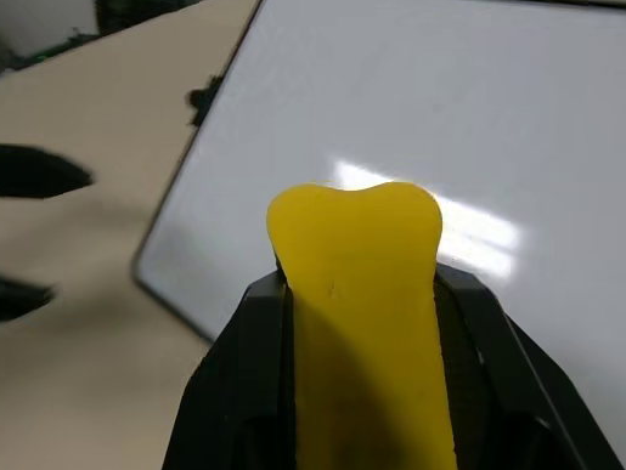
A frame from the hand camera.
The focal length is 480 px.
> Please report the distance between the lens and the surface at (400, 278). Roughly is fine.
91 millimeters
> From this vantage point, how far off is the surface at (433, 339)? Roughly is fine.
87 millimeters
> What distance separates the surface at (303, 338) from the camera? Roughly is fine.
88 millimeters
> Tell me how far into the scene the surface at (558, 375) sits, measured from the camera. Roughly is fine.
67 millimeters
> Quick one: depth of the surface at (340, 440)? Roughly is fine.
81 millimeters
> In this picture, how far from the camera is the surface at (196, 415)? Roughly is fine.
64 millimeters
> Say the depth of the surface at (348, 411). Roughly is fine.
82 millimeters
